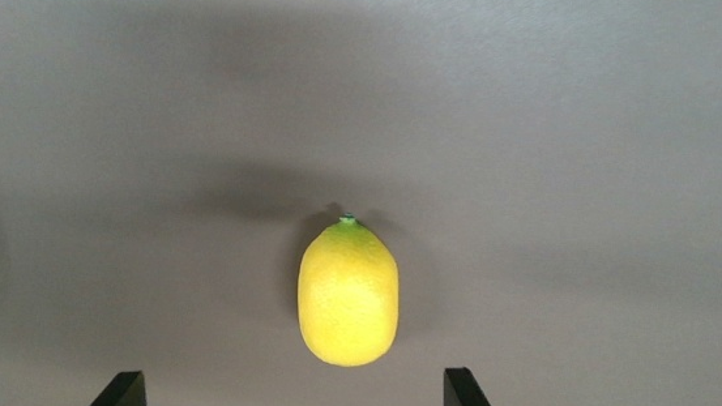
* **the lemon located at 347,281 est. width (centimetres):** 5.5
* **viewer distance to the lemon located at 347,281 (centimetres):** 26.9
* **the lemon located at 347,281 len (centimetres):** 8.5
